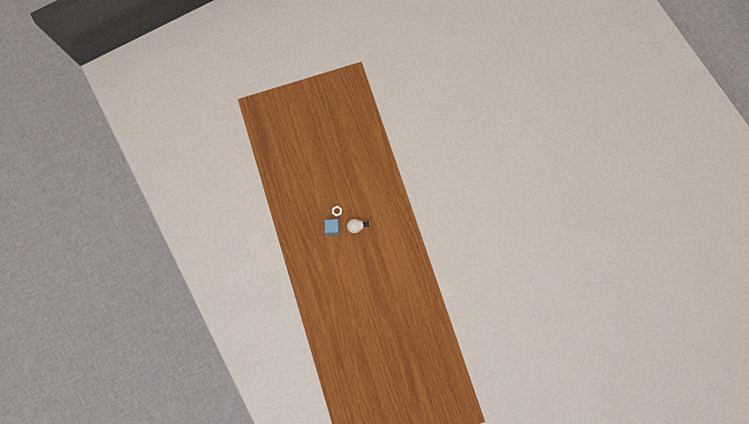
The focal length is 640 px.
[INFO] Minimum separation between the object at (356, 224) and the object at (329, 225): 14 mm
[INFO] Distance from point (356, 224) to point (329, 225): 43 mm
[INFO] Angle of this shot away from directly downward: 13°
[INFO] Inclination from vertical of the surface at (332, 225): 89°
